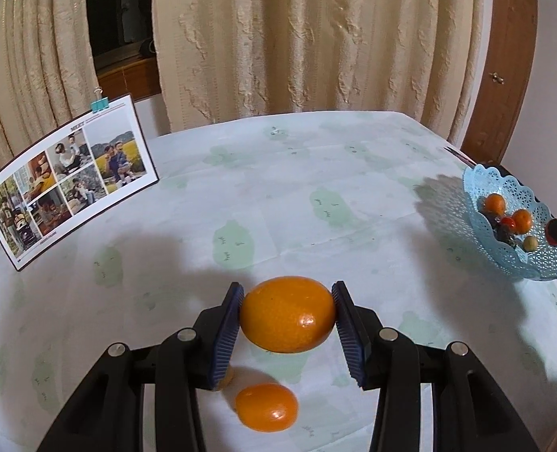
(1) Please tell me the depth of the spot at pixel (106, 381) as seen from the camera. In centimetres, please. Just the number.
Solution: 5.1
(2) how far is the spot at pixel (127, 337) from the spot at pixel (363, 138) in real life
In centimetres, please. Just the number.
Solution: 47.3
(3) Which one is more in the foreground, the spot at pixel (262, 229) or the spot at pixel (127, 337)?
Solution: spot at pixel (127, 337)
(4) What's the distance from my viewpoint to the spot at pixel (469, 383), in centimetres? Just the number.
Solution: 4.6
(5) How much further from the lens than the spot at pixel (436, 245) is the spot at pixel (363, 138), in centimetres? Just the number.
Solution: 18.1
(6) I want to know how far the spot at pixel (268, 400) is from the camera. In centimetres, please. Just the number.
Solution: 12.4
